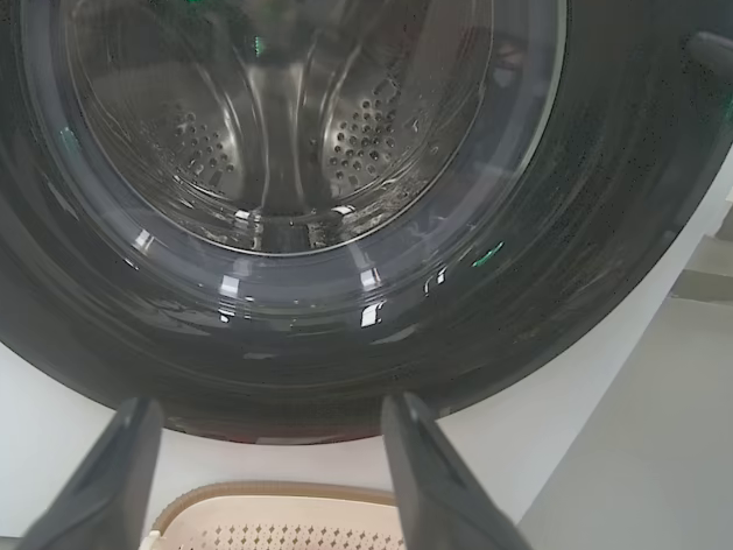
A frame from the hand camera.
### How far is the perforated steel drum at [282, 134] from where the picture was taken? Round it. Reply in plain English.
Looks like 0.40m.

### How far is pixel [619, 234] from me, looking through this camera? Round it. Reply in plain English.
About 0.39m from the camera.

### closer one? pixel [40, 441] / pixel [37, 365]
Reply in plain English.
Pixel [37, 365], I think.

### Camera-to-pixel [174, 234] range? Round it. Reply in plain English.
Estimated at 0.41m.

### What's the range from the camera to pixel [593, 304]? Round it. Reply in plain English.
Close to 0.41m.

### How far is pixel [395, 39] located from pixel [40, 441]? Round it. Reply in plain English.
About 0.42m.

